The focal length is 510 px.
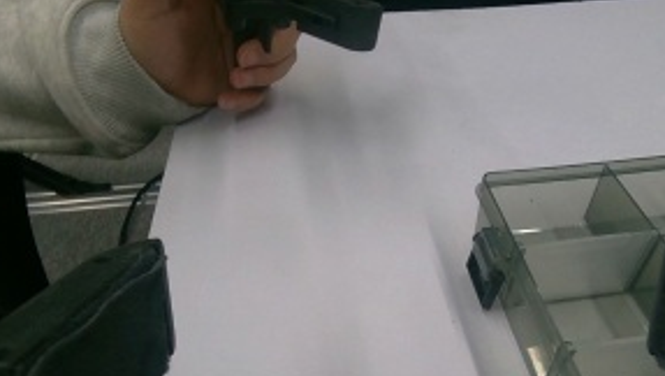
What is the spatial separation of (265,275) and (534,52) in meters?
0.306

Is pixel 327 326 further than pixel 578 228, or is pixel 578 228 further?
pixel 578 228

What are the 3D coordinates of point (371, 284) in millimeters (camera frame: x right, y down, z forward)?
(20, 47, 245)

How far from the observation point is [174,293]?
0.248 m

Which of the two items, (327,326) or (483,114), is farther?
(483,114)

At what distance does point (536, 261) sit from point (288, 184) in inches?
6.04

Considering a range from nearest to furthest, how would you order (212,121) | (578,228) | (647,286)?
(647,286)
(578,228)
(212,121)

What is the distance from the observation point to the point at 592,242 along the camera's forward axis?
0.667ft

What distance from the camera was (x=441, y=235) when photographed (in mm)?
267

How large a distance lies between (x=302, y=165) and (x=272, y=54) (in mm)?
73

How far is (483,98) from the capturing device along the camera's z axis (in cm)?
37.0

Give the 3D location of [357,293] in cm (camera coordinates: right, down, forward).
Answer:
(1.3, 5.1, 24.1)

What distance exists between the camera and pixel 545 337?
176mm

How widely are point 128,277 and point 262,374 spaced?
0.495ft

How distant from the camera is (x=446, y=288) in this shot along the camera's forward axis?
24.0cm

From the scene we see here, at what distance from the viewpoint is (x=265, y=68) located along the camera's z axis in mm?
334

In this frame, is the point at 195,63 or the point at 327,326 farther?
the point at 195,63

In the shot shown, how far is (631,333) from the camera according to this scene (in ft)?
0.698

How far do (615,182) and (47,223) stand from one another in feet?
4.429

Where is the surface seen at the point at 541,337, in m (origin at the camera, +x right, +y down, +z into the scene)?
(0.079, 0.057, 0.182)

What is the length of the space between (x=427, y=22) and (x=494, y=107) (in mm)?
150

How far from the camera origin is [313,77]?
0.401 m

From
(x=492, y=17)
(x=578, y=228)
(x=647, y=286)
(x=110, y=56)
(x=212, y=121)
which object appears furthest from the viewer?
(x=492, y=17)
